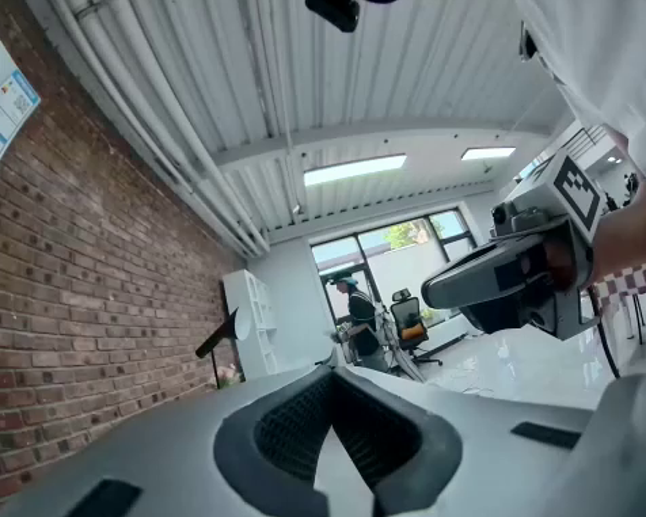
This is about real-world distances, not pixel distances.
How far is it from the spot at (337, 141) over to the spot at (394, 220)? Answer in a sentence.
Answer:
I'd say 2.54 m.
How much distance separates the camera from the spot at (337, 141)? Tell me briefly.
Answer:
Roughly 1.88 m.
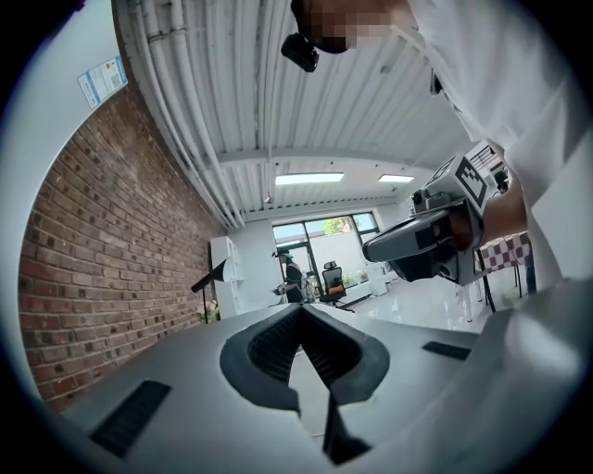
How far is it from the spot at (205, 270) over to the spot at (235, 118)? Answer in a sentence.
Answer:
I'd say 1.98 m.
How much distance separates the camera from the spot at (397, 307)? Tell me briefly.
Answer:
Roughly 2.20 m.
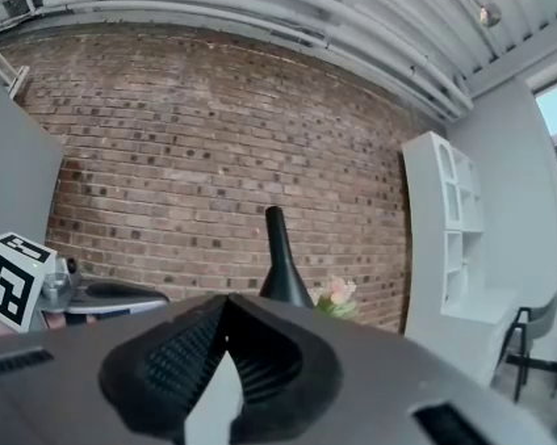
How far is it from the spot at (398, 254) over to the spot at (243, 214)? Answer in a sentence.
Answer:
I'd say 1.14 m.
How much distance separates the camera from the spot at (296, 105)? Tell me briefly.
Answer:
Roughly 1.11 m.
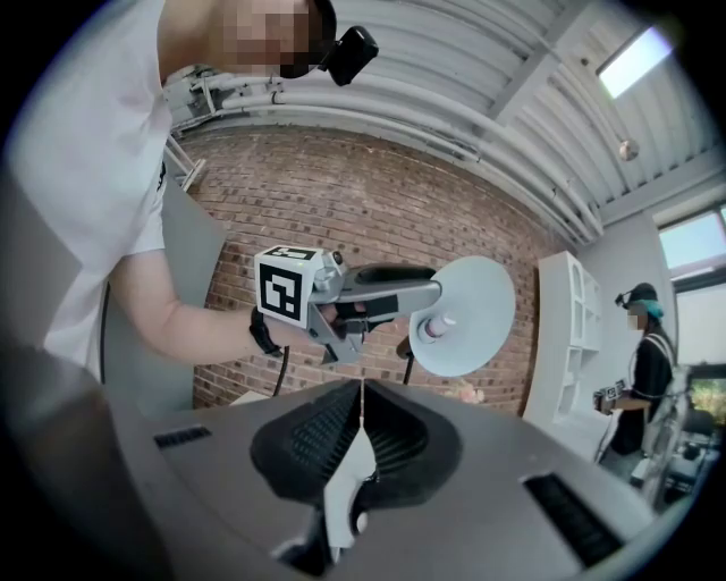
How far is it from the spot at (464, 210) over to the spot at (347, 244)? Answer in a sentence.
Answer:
I'd say 0.86 m.
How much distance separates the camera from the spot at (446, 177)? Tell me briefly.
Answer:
Roughly 1.06 m.
